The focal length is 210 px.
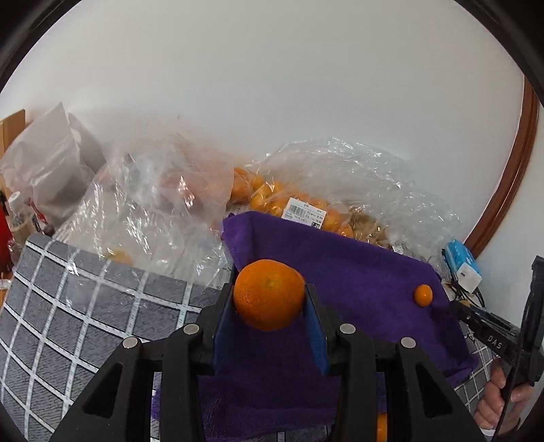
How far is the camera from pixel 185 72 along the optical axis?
0.251 m

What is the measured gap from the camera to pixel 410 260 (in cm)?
27.3

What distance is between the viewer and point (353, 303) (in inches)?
8.53

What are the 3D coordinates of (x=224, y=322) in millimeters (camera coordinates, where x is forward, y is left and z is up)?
(85, 19, -38)

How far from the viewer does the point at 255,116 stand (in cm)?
30.6

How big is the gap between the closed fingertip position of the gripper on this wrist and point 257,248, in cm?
9.7

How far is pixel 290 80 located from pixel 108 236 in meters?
0.333

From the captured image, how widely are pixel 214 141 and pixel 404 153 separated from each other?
36.7 centimetres

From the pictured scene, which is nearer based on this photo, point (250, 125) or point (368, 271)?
point (368, 271)

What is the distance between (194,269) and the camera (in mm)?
185

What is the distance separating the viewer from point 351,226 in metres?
0.320

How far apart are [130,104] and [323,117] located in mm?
358

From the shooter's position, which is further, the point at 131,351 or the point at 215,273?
the point at 215,273

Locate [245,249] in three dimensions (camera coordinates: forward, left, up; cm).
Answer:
(19.2, 2.1, -1.2)

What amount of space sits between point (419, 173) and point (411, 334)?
335 mm

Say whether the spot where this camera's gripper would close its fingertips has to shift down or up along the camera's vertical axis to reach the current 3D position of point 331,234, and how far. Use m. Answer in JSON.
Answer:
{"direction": "up", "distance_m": 0.037}

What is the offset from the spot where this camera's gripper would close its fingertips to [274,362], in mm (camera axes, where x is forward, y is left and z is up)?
(10, -5, -63)

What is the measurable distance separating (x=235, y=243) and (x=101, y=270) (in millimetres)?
133

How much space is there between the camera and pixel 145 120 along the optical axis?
295 millimetres

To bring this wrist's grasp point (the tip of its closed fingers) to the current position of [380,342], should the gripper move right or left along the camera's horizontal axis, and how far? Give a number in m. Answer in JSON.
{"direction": "right", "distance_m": 0.046}

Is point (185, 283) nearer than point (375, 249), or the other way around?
point (185, 283)

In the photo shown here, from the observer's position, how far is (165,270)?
17.5 cm

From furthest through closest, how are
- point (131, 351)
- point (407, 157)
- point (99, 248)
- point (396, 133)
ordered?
point (407, 157) → point (396, 133) → point (99, 248) → point (131, 351)

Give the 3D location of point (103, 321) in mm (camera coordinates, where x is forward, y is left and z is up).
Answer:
(121, 135, -70)

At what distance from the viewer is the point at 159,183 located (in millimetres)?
200

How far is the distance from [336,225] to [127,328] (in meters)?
0.285

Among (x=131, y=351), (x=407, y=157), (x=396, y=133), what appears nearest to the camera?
(x=131, y=351)
